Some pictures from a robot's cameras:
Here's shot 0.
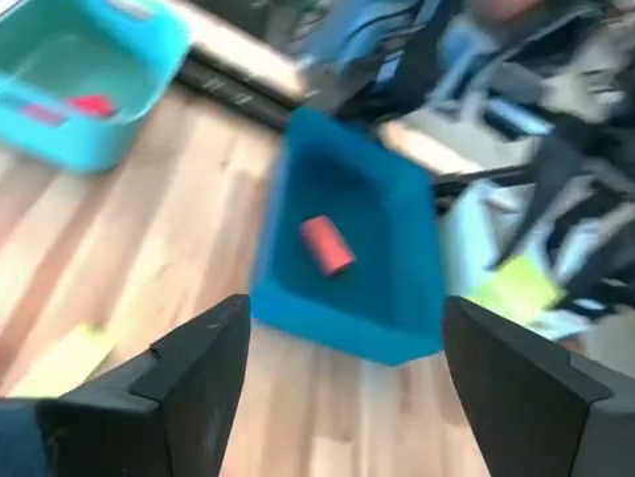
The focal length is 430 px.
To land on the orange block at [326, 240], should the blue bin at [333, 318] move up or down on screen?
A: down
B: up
B

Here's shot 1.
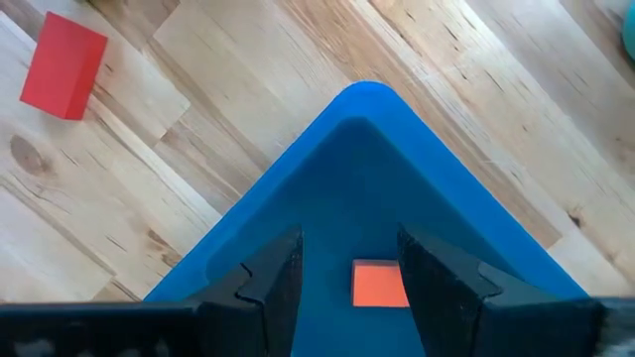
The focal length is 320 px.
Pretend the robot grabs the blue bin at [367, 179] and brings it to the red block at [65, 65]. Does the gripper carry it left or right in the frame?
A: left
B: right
A

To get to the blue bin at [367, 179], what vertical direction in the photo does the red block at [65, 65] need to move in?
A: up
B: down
B

